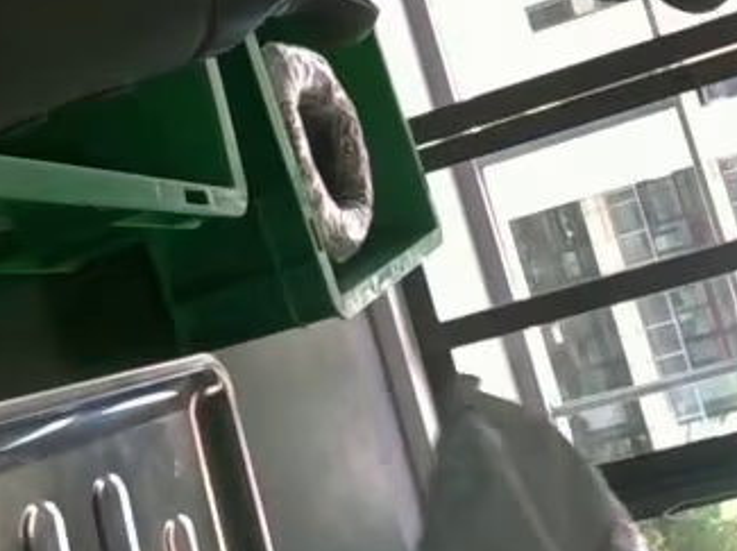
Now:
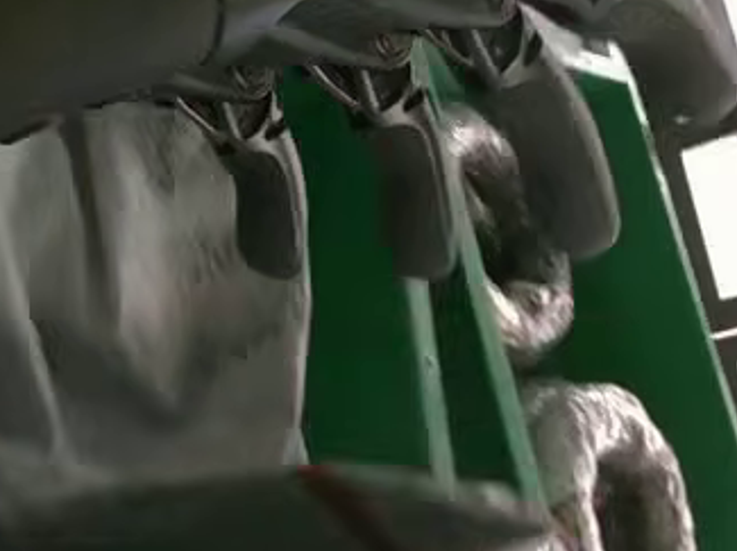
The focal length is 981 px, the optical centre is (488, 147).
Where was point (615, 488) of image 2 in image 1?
[314, 123]
